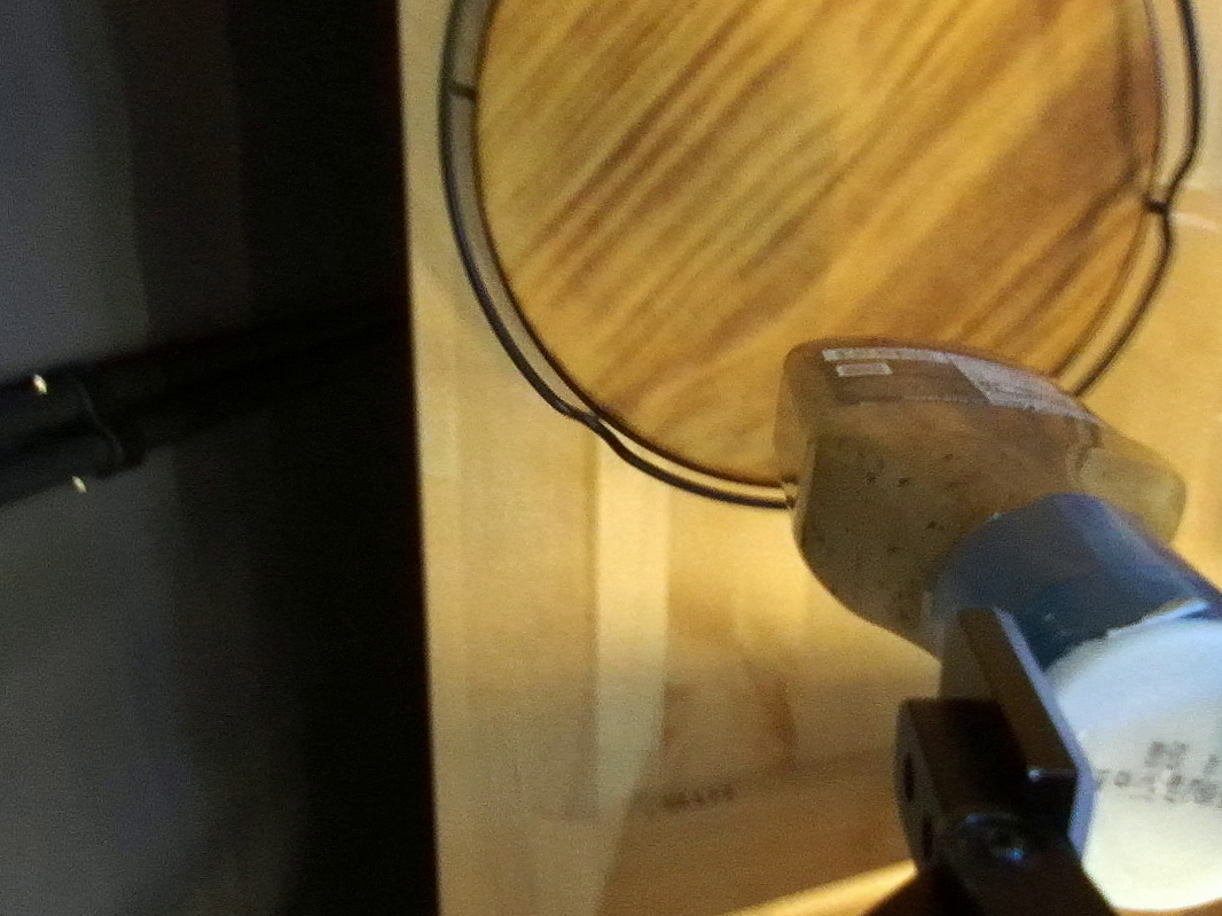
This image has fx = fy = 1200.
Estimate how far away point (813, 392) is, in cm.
26.1
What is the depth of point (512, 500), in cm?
48.8
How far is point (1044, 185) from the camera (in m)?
0.404
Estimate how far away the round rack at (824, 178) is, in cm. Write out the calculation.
Real size: about 25.1 cm
Edge pixels: (462, 237), (1168, 237)
Apparent size = 1168 - 462 = 706 px
Depth = focal length * real size / apparent size = 1200 * 25.1 / 706 = 42.7 cm
